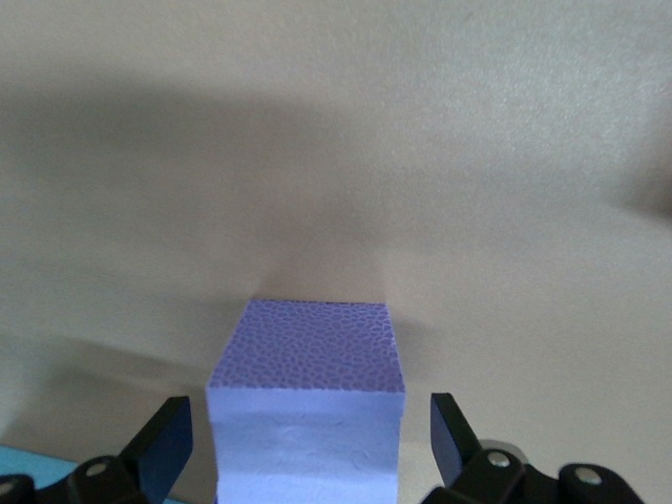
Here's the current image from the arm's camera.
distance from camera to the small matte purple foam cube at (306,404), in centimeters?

~12.0 cm.

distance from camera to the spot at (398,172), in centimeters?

~15.6 cm.

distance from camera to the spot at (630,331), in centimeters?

~17.8 cm.

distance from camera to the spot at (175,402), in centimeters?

~14.0 cm.

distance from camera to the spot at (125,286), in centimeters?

~17.3 cm.

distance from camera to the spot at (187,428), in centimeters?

~14.5 cm.

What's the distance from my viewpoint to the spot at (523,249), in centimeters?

~16.6 cm.

